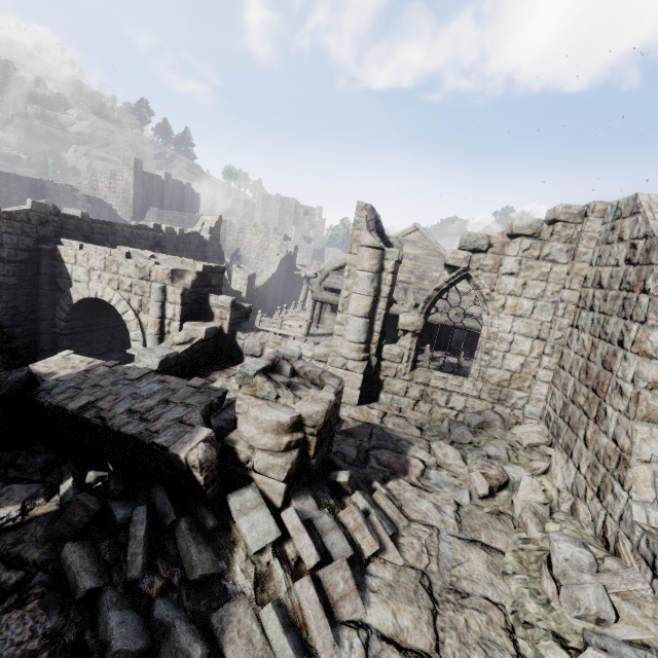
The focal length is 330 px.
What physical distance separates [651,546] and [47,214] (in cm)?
1629

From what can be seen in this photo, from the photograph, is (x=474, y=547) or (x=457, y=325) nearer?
(x=474, y=547)

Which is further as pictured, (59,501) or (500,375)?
(500,375)

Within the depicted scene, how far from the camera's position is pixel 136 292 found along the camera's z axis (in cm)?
1011

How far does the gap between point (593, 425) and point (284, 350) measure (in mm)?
5745

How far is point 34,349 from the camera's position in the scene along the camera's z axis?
1132cm

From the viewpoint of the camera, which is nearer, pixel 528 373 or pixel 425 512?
pixel 425 512

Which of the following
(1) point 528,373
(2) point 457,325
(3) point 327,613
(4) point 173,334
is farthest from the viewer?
(2) point 457,325

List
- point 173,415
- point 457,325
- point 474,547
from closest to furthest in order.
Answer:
1. point 173,415
2. point 474,547
3. point 457,325

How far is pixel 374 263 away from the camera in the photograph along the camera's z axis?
8.59 m

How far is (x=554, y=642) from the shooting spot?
368cm

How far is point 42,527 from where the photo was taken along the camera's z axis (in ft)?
13.4

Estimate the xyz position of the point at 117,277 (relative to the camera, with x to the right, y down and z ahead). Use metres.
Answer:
(-6.56, -1.61, 10.21)

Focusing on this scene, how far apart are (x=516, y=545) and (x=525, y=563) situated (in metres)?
0.42

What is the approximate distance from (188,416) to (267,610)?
93.0 inches

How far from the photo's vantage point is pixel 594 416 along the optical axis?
5.98 metres

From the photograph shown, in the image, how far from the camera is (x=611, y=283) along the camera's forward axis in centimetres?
646

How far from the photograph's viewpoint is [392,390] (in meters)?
9.51

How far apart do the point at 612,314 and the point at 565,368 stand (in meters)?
1.79

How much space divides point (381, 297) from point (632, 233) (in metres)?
5.15

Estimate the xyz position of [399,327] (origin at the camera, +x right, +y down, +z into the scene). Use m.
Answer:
(1.95, -0.04, 9.12)

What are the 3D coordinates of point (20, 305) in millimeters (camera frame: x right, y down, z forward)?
(-9956, -745, 10602)

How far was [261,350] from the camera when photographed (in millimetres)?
10453
